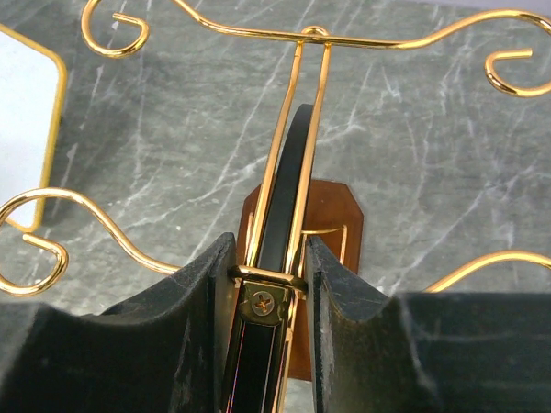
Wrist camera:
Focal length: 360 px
what depth is pixel column 124, row 287 at
Give it in inches. Reply in plain English. It's 16.7 inches away.
what depth is pixel column 2, row 181 at
Give it in inches. Reply in plain English. It's 16.3 inches away.
what depth is pixel column 68, row 166 at
Give it in inches. Reply in plain English. It's 18.3 inches away.
what depth is pixel column 139, row 312 at
Give it in inches. Reply in plain English. It's 3.0 inches away.
what depth is pixel column 27, row 23 at
Give it in inches. Reply in plain English. It's 20.5 inches away.
what depth is pixel column 463, row 6 at
Give it in inches. Reply in plain English. It's 18.2 inches away.
